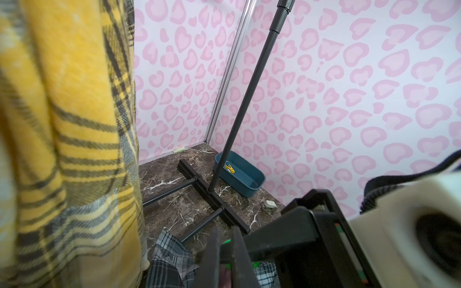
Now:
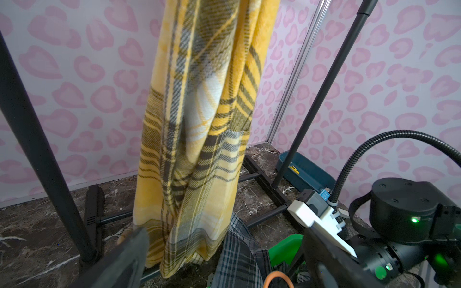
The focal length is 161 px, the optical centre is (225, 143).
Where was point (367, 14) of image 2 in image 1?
[277, 31]
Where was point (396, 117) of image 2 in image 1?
[303, 119]
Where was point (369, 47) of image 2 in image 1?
[283, 58]
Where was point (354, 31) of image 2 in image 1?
[268, 46]
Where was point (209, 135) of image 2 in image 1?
[19, 233]
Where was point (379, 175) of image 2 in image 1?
[294, 167]
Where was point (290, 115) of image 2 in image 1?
[225, 115]
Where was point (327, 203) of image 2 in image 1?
moved
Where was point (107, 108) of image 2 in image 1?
out of view
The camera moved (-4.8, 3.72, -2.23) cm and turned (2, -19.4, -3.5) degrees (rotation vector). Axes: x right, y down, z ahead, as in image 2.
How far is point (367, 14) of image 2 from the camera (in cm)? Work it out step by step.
Match in image 1: (277, 31)
Lens distortion: small, but non-square pixels can throw off triangulation
Depth ≈ 34.0 cm
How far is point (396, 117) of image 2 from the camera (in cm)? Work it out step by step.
Match in image 1: (303, 119)
Lens distortion: small
Corrected for the turn = (303, 119) rotated by (-2, 19.4, 3.5) degrees = (388, 127)
Parallax in y = 127 - 117 = 10 px
Pixels from centre = 127 - 143 = -16 px
Depth = (focal length * move down - pixels from centre * move ahead) / parallax = (161 * 3.72 - (-16) * (-2.23)) / 10 = (598.92 - 35.68) / 10 = 563.24 / 10 = 56.3 cm
